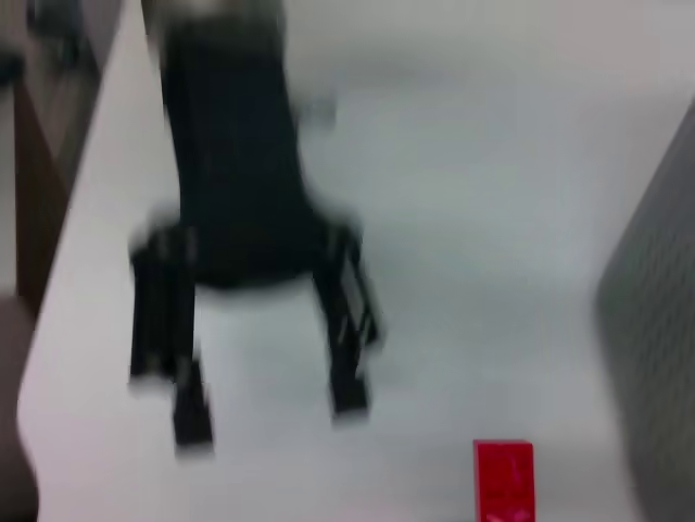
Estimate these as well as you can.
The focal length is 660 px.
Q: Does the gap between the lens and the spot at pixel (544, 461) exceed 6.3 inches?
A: yes
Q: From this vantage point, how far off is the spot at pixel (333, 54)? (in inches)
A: 19.7 inches
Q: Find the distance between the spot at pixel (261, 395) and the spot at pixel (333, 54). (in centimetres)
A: 27.6 centimetres
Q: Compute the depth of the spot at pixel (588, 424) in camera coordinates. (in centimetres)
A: 34.8 centimetres
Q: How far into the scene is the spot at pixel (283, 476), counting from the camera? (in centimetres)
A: 32.5 centimetres
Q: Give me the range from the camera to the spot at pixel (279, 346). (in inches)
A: 14.3 inches
